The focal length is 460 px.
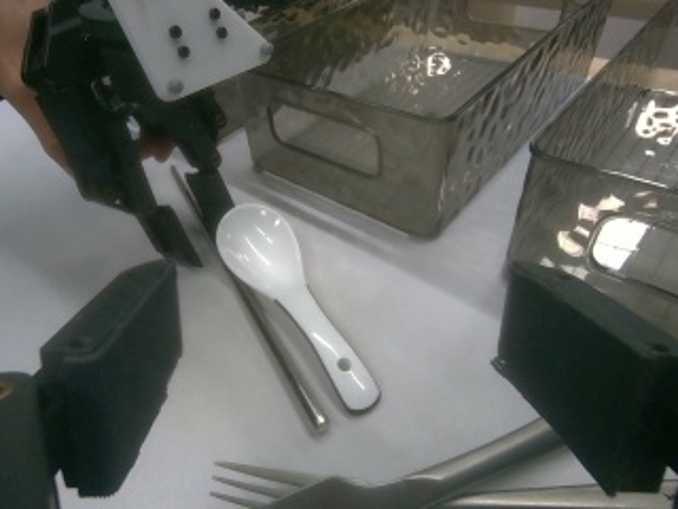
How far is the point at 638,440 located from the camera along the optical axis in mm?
73

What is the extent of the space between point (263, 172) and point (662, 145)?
27.1 centimetres

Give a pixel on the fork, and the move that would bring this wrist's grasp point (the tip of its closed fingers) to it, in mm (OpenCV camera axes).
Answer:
(306, 484), offset (-11, 81, 62)

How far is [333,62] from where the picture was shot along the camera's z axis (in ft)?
1.199

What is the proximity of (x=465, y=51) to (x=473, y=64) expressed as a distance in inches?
1.04

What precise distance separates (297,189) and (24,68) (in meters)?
0.174

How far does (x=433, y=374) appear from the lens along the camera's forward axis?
20.9 cm

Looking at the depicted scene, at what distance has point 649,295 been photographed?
0.651ft

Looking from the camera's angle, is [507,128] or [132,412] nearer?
[132,412]

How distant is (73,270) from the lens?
0.266 metres

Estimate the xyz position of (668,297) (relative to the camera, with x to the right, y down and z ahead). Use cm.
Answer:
(13.0, 1.7, 19.4)

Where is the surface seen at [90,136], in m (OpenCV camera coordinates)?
(-0.110, -0.052, 0.193)

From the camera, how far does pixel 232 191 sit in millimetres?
316

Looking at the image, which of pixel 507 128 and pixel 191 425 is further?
pixel 507 128

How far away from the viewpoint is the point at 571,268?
214 mm

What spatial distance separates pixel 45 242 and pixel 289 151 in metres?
0.171

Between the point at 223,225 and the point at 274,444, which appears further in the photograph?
the point at 223,225

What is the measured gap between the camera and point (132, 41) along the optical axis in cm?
15.9
